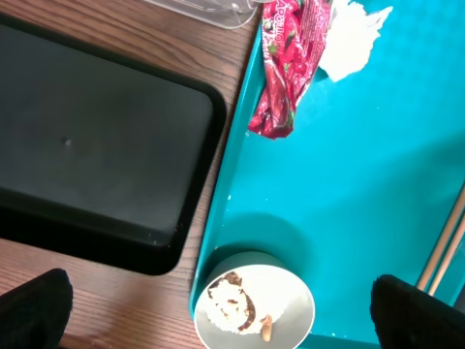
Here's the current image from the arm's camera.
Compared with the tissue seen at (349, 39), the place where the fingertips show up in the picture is lower.
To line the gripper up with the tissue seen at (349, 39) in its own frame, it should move 10.3 cm right and 6.0 cm up.
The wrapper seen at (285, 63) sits 21.8 cm from the gripper's fingertips.
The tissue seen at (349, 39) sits 24.0 cm from the gripper's fingertips.
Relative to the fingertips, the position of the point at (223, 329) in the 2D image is lower.
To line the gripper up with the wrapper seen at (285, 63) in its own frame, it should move 5.3 cm right and 4.0 cm up.
